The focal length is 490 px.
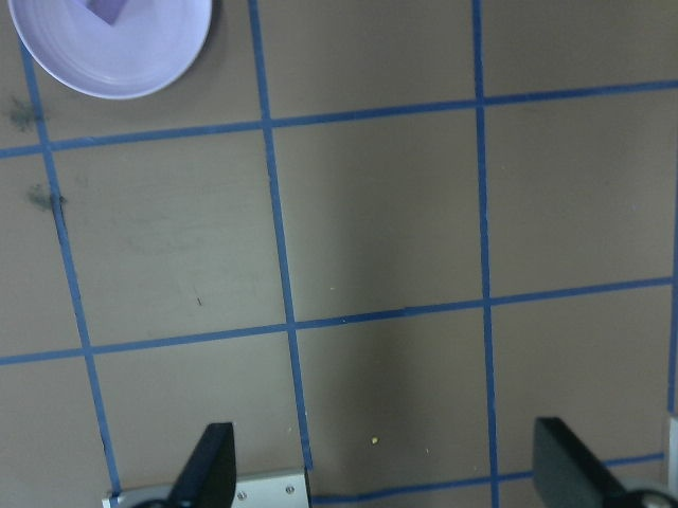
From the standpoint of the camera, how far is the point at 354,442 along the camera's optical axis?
623mm

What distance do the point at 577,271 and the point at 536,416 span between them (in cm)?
19.6

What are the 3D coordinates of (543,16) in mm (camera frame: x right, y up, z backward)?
(221, 261, -542)

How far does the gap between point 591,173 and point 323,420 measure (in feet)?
1.452

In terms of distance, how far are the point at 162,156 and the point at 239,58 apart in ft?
0.447

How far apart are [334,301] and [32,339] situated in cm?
35.5

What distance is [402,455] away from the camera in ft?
2.069

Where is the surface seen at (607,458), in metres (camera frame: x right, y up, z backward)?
(0.352, -0.279, -0.654)

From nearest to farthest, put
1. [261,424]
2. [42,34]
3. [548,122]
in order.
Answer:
[42,34], [548,122], [261,424]

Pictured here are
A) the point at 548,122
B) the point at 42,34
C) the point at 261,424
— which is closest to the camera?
the point at 42,34

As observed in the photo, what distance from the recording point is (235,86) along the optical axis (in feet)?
1.751

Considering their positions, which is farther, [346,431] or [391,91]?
[346,431]

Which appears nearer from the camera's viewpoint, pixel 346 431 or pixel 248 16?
pixel 248 16

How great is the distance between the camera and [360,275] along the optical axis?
22.93 inches

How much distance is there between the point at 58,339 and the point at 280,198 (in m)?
0.308

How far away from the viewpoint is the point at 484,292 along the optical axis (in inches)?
23.50

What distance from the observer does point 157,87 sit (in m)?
0.502

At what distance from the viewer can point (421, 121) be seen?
554 millimetres

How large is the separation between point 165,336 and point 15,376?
184 millimetres

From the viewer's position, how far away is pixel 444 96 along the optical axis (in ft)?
1.807

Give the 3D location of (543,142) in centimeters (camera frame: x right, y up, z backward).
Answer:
(23.1, 12.6, -56.8)

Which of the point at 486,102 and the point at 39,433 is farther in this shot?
the point at 39,433

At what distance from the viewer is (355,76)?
0.540 metres
